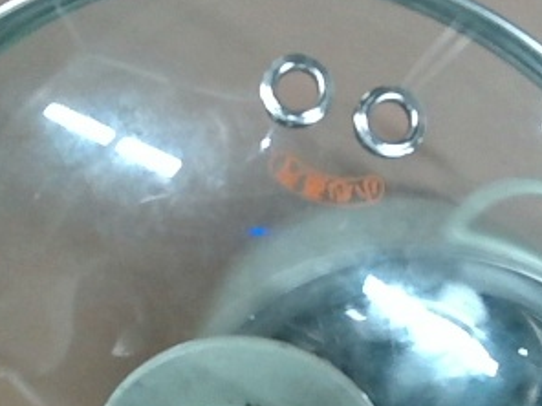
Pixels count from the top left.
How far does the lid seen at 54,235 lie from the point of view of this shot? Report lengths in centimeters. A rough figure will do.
~20 centimeters.
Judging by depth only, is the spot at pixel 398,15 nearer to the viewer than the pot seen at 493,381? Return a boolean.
False
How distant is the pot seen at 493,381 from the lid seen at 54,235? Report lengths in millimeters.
~132 millimeters.
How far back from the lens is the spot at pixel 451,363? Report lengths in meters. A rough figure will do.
~0.20 meters.
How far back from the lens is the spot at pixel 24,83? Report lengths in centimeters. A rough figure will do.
~19 centimeters.
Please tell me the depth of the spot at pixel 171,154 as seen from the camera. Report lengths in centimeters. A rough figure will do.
~20 centimeters.
